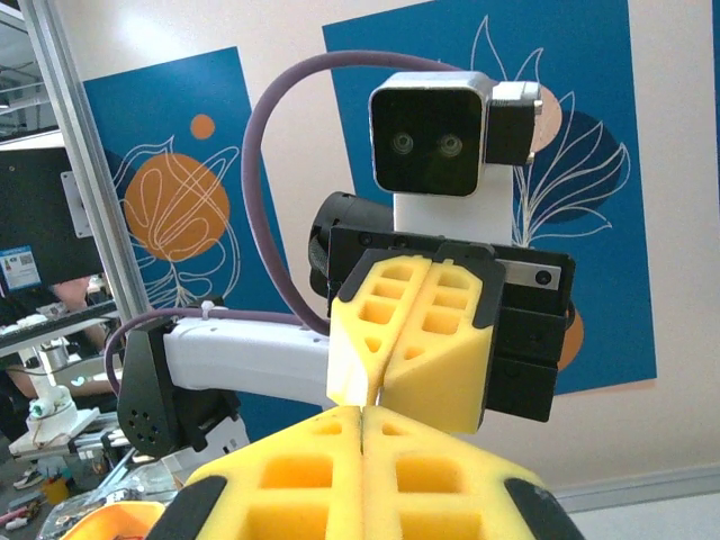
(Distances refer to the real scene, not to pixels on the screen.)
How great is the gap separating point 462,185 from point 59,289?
2.710ft

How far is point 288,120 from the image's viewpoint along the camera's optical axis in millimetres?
641

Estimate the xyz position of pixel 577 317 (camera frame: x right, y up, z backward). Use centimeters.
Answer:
(34.2, -7.4, -68.4)

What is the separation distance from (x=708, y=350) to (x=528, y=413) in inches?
27.77

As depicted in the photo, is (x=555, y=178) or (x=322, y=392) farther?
(x=555, y=178)

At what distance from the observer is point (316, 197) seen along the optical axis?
2.176 ft

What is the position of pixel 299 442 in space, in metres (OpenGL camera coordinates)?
(-0.010, -0.029, -0.074)

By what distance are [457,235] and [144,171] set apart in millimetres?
609

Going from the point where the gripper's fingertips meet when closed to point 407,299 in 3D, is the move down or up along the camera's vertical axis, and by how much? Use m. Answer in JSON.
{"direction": "up", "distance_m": 0.024}

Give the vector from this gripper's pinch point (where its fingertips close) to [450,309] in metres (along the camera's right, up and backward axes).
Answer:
(0.028, 0.021, -0.046)

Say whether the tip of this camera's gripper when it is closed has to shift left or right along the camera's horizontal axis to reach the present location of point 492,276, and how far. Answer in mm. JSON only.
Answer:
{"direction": "right", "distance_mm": 46}

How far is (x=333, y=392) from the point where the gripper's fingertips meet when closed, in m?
0.04

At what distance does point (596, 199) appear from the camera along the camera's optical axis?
0.65 metres

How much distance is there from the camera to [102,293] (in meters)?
0.82

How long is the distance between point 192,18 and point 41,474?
291.2cm

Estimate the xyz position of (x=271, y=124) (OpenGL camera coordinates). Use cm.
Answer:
(-12.6, 21.2, -64.3)

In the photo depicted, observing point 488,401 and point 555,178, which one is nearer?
point 488,401

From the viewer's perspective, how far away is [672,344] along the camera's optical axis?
0.69m

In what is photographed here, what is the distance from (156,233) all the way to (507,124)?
2.086 feet

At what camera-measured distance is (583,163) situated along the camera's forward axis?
0.64 meters

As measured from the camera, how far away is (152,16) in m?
0.62

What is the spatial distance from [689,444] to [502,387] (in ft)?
2.53

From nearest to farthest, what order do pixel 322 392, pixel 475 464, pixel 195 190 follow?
1. pixel 475 464
2. pixel 322 392
3. pixel 195 190

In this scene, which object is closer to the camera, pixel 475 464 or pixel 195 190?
pixel 475 464

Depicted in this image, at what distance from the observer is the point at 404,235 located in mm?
189

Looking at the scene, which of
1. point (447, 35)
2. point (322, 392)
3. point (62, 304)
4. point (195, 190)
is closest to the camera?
point (322, 392)

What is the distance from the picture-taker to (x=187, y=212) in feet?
2.21
